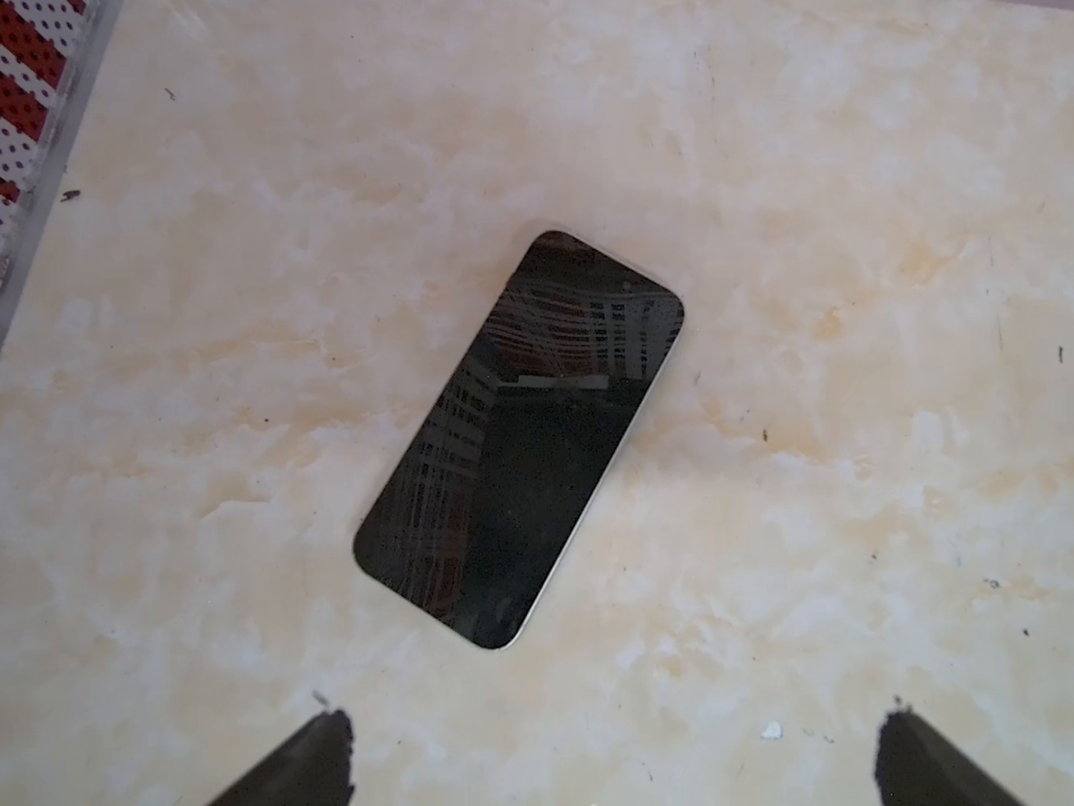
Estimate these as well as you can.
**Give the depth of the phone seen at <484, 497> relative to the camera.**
Roughly 21 centimetres from the viewpoint.

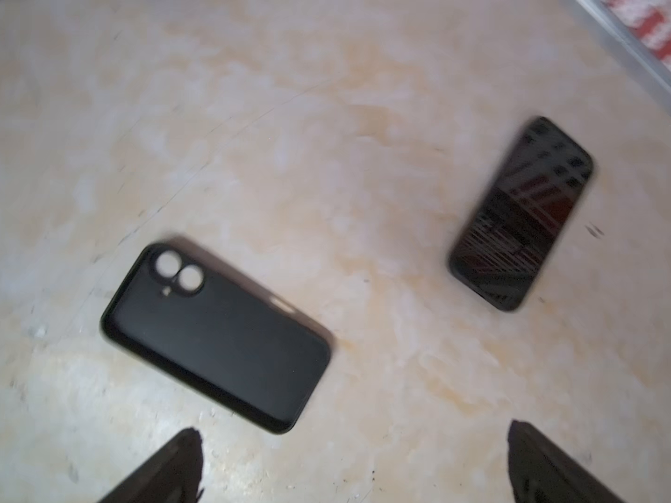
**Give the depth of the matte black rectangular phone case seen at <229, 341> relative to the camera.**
Roughly 23 centimetres from the viewpoint.

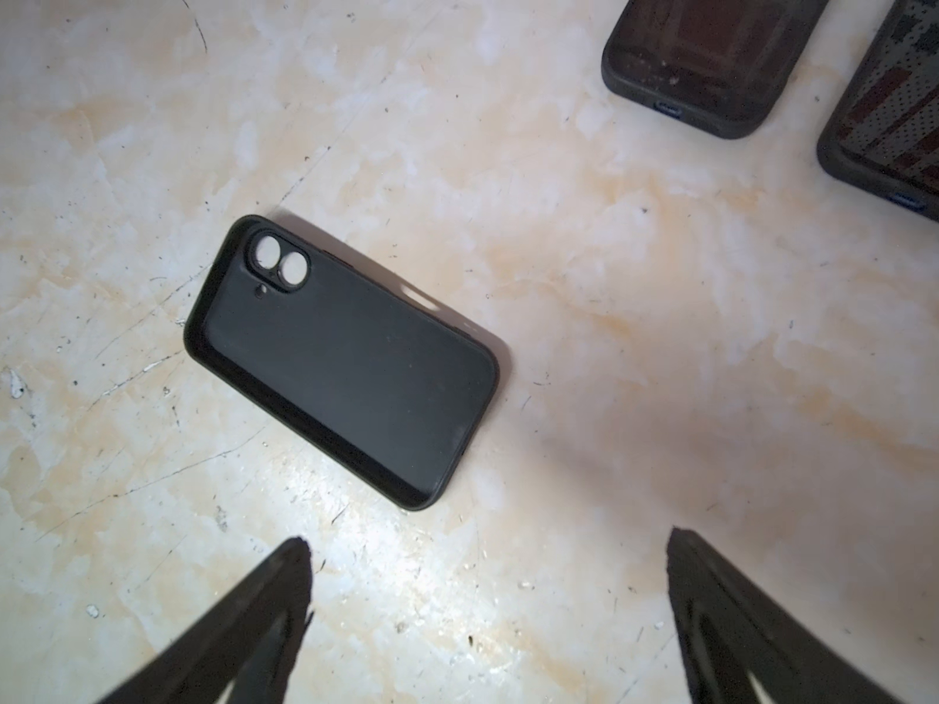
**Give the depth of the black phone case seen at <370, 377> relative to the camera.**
Roughly 18 centimetres from the viewpoint.

